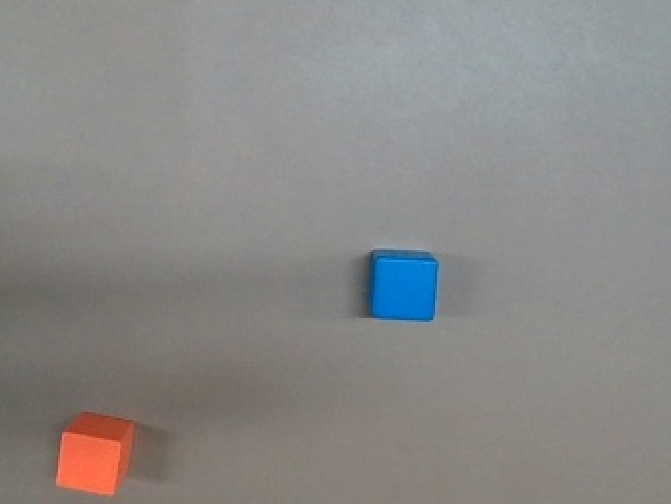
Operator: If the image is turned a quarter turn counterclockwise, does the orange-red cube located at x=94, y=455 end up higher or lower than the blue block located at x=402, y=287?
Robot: lower
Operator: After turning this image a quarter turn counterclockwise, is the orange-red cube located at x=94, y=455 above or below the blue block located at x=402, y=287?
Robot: below
